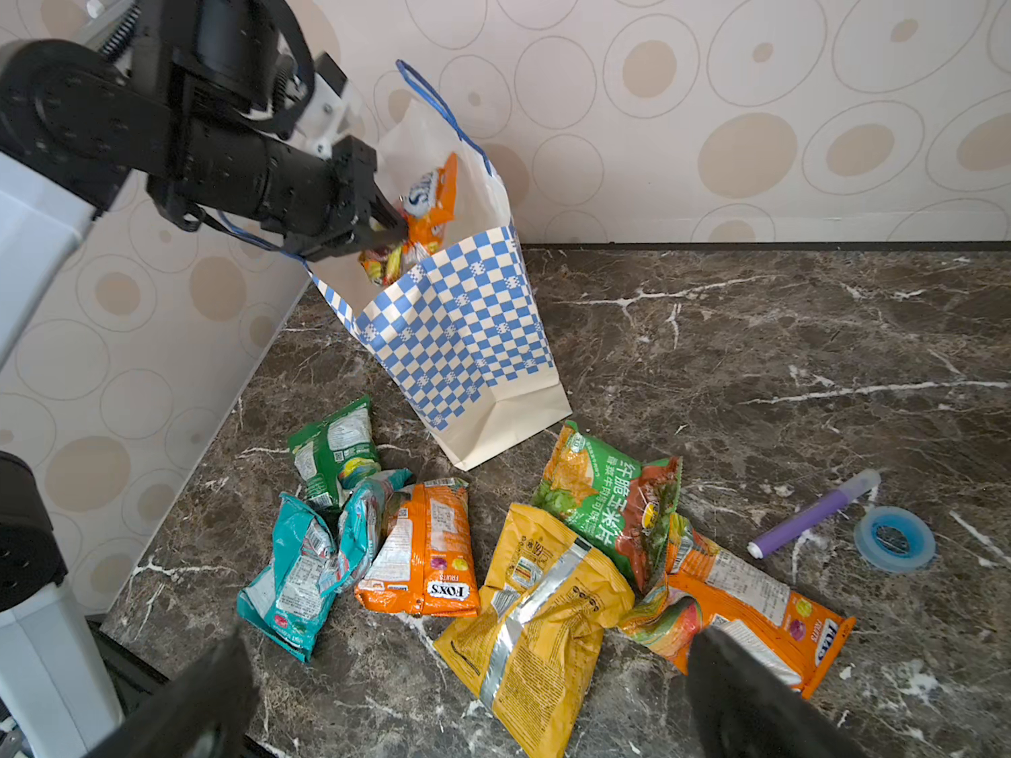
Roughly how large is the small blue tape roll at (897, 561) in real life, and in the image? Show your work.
True size ≈ 5.5 cm
Opposite edges: (873, 565), (916, 516)
Size in pixels = √((916 - 873)² + (565 - 516)²) = 65 px
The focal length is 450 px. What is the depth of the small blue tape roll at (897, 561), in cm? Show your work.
Depth = focal length × true size / size in pixels = 450 × 5.5 / 65 = 38.1 cm
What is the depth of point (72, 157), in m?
0.228
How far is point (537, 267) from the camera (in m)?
0.714
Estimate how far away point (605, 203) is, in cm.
67.1
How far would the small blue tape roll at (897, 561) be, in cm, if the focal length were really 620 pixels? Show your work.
Depth = focal length × true size / size in pixels = 620 × 5.5 / 65 = 52.5 cm
